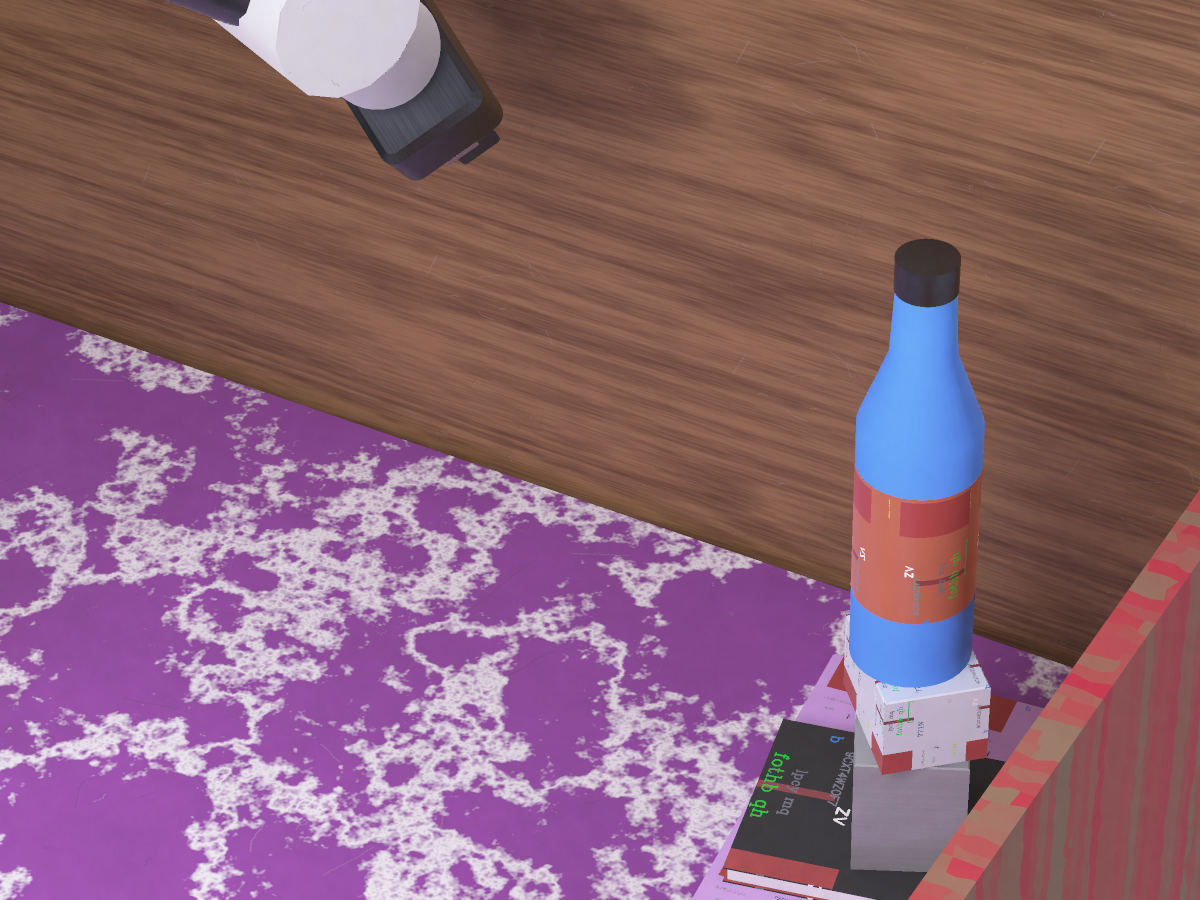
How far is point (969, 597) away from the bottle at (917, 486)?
The distance separating point (969, 597) and the bottle at (917, 486) is roughly 0.09 m.
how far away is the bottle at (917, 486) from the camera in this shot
Seen from the camera, the bottle at (917, 486) lies at a depth of 1.73 m.
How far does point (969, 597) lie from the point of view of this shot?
From the viewpoint of this photo, point (969, 597) is 1.79 m away.
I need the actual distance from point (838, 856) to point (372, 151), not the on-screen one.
A straight line from point (838, 856) to point (372, 151) would be 0.49 m long.
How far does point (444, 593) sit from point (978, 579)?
From point (978, 579) to point (444, 593) it is 0.30 m.
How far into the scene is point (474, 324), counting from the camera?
The distance between the lens and point (474, 324) is 2.13 m.
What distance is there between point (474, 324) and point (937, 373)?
Straight-line distance, point (474, 324) to point (937, 373): 0.47 m.
